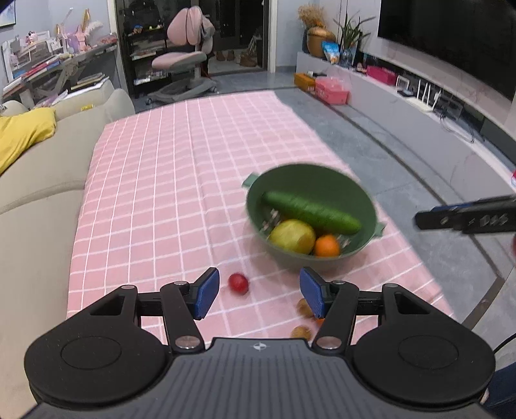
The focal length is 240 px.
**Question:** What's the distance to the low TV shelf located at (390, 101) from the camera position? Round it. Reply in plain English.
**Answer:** The camera sees the low TV shelf located at (390, 101) at a depth of 56 in.

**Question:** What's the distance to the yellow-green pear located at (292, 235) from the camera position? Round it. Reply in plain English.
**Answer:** The camera sees the yellow-green pear located at (292, 235) at a depth of 13 in.

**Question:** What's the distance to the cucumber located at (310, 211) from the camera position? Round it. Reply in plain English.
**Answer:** The camera sees the cucumber located at (310, 211) at a depth of 14 in.

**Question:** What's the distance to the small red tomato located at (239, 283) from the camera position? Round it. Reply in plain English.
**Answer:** The camera sees the small red tomato located at (239, 283) at a depth of 12 in.

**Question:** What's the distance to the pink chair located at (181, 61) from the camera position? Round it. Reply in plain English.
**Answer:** The camera sees the pink chair located at (181, 61) at a depth of 62 in.

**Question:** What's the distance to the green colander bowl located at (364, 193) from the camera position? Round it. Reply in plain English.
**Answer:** The camera sees the green colander bowl located at (364, 193) at a depth of 14 in.

